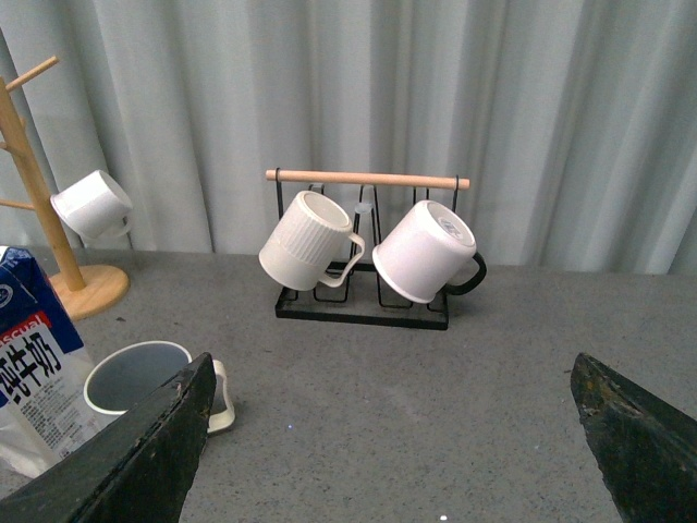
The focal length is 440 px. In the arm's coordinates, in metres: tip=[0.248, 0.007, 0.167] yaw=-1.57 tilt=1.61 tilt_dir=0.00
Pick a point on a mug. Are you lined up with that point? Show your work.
Mug: at (431, 244)
Going straight down, the gripper lands: below the image
Offset right in the image ~ 0.075 m
Offset up in the image ~ 0.344 m
Image right, in the arm's axes = (cos(yaw), sin(yaw)) = (cos(-1.57), sin(-1.57)) = (0.001, -1.000)
Image up, in the arm's axes = (-sin(yaw), cos(yaw)) = (1.000, 0.001)
Move = offset right * image right + offset up * image up = 0.075 * (0.001, -1.000) + 0.344 * (1.000, 0.001) = (0.344, -0.075) m
Target = tip + move = (0.248, 0.007) + (0.344, -0.075) = (0.592, -0.068) m
Distance to move = sqrt(0.344**2 + (-0.075)**2) = 0.352 m
Lined up (within 0.02 m)? 0.352 >= 0.02, so no
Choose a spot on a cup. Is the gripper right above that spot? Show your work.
Cup: at (313, 229)
Going straight down, the gripper lands: below the image
Offset right in the image ~ -0.053 m
Offset up in the image ~ 0.369 m
Image right, in the arm's axes = (cos(yaw), sin(yaw)) = (cos(-1.57), sin(-1.57)) = (0.001, -1.000)
Image up, in the arm's axes = (-sin(yaw), cos(yaw)) = (1.000, 0.001)
Move = offset right * image right + offset up * image up = -0.053 * (0.001, -1.000) + 0.369 * (1.000, 0.001) = (0.369, 0.053) m
Target = tip + move = (0.248, 0.007) + (0.369, 0.053) = (0.617, 0.060) m
Distance to move = sqrt(0.369**2 + 0.053**2) = 0.373 m
Lined up (within 0.02 m)? 0.373 >= 0.02, so no
